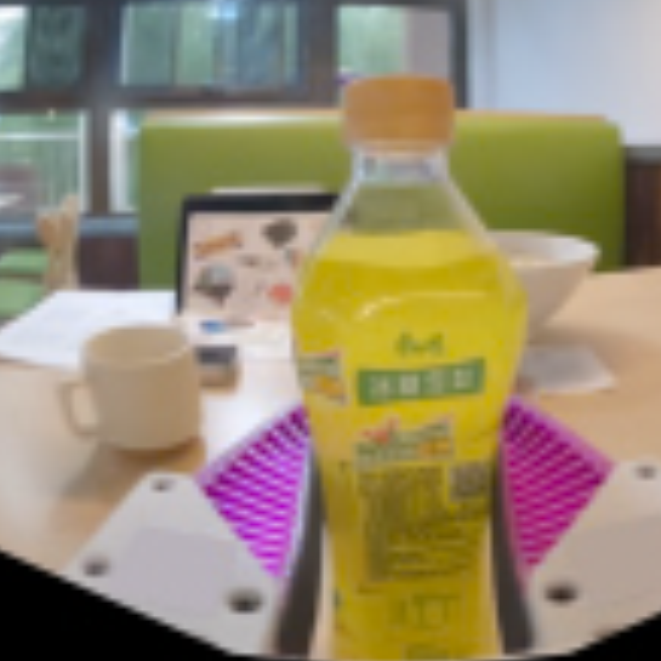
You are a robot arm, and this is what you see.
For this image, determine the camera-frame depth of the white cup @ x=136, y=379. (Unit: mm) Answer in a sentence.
It's roughly 325 millimetres from the lens.
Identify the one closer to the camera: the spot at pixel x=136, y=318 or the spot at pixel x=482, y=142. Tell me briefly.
Looks like the spot at pixel x=136, y=318.
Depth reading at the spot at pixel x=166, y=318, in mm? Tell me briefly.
Roughly 666 millimetres from the viewpoint.
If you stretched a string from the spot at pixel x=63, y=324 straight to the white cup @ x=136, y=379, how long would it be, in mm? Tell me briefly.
Around 352 millimetres.
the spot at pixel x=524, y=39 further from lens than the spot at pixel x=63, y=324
Yes.
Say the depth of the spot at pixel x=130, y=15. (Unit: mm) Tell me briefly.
Estimated at 2712 millimetres.
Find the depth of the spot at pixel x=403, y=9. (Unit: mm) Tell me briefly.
2943 millimetres from the camera.
